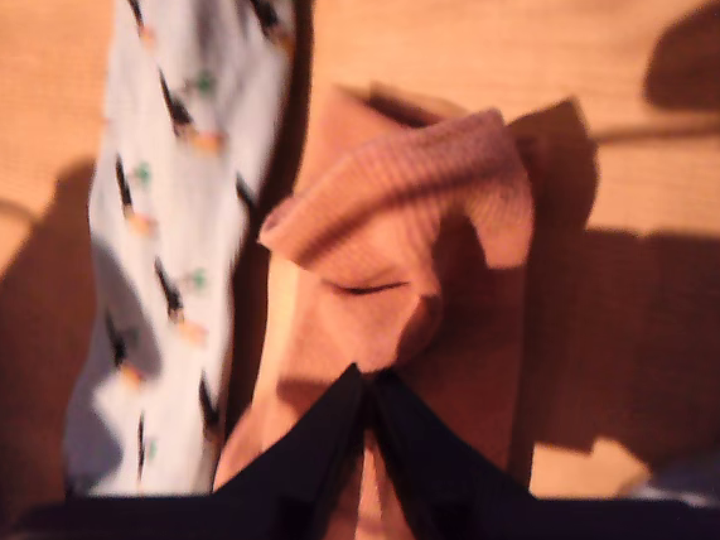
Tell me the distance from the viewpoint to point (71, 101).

The camera is 23.4 centimetres from point (71, 101).

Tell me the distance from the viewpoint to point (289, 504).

The camera is 6.3 centimetres from point (289, 504).

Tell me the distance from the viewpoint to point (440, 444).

The camera is 9.2 centimetres from point (440, 444).

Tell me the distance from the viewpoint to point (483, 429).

The camera is 16.7 centimetres from point (483, 429).

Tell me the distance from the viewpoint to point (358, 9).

The camera is 18.8 centimetres from point (358, 9).

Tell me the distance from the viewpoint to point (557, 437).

The camera is 17.3 centimetres from point (557, 437).

